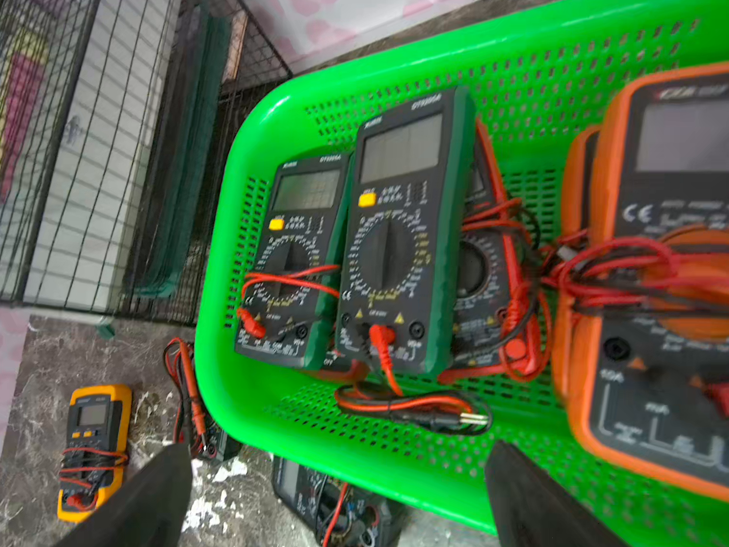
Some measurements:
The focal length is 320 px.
Query: Are both of these false from the camera's view: 'the black multimeter @ (413, 160) is left of the gripper' and 'the gripper is right of the black multimeter @ (413, 160)'?
Result: yes
Query: Numbering the items starting from the image's right edge, which gets number 1, the black multimeter @ (413, 160) or the orange multimeter @ (698, 158)?
Result: the orange multimeter
Query: After turning this image 90 degrees to the right, is the orange multimeter @ (698, 158) in the top or bottom half?
Result: bottom
Query: Suppose a laser rangefinder on the camera measures both. Which reflection returns sooner, the orange multimeter @ (698, 158) or the black multimeter @ (413, 160)?
Result: the orange multimeter
